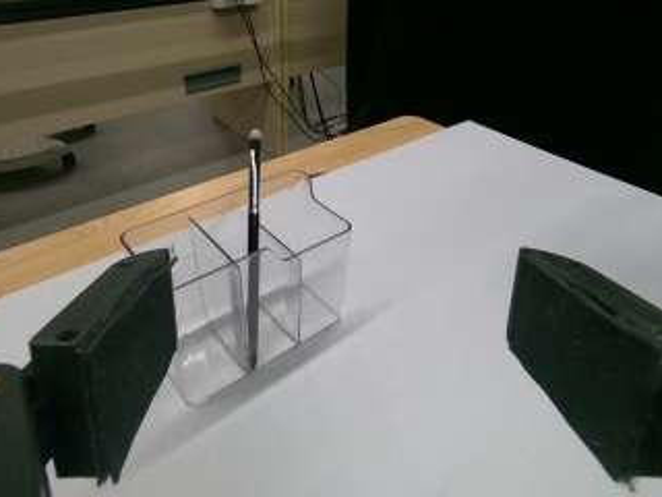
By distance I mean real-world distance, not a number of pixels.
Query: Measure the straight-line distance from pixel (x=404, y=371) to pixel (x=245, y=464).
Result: 4.7 inches
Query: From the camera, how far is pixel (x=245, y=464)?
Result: 9.7 inches
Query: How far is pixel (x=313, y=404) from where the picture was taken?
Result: 11.1 inches
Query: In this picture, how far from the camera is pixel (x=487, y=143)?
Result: 23.4 inches
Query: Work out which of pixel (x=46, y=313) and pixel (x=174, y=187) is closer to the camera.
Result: pixel (x=46, y=313)
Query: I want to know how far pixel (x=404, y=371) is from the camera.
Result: 12.0 inches
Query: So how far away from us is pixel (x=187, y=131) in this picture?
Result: 80.0 inches
